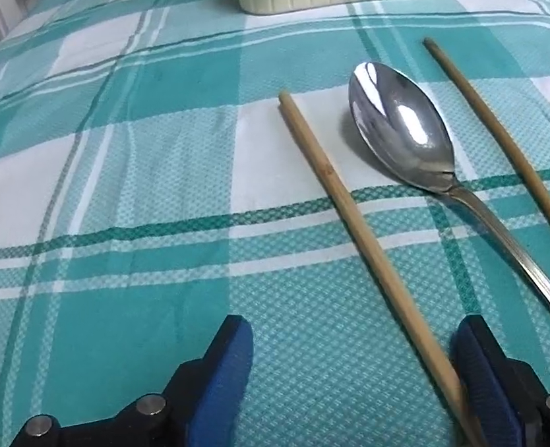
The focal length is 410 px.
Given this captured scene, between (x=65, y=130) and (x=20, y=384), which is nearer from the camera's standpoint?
(x=20, y=384)

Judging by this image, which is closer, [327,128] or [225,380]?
[225,380]

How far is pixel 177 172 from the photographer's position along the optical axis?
0.18 meters

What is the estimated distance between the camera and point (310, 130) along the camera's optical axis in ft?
0.58

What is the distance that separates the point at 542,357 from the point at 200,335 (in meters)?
0.11

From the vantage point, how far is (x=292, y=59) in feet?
0.74

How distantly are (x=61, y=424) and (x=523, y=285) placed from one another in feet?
0.54

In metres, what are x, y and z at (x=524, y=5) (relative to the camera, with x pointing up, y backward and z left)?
(0.186, -0.257, -0.200)

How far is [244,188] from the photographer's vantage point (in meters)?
0.16

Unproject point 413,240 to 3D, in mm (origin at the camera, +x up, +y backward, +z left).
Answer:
(-6, -135, -48)

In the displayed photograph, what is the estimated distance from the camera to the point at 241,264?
14.2cm

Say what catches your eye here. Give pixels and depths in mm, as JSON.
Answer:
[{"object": "checked teal cloth", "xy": [103, 206], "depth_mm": 173}]

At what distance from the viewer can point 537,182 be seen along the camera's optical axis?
0.454ft

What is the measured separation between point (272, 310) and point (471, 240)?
0.07 meters

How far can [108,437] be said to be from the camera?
0.241 feet

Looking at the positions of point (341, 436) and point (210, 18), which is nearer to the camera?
point (341, 436)

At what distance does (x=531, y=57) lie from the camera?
20.4 centimetres

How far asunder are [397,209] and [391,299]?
0.04 metres
